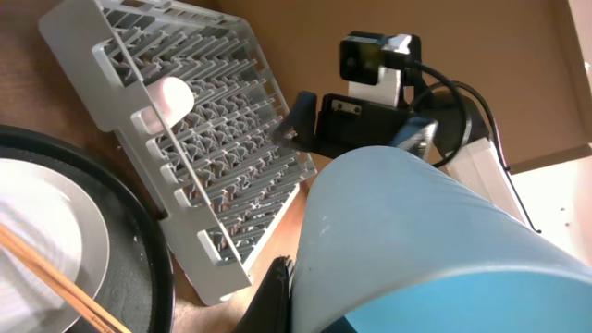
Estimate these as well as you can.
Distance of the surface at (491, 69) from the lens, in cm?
Around 77.4 centimeters.

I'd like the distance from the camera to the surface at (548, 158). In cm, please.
Depth: 81.0 centimeters.

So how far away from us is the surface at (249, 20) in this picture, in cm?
It's roughly 87.2 centimeters from the lens.

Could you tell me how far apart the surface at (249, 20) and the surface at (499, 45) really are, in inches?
It's about 26.5 inches.

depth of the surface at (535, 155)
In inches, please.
Estimated at 32.0 inches.

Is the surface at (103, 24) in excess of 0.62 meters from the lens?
no

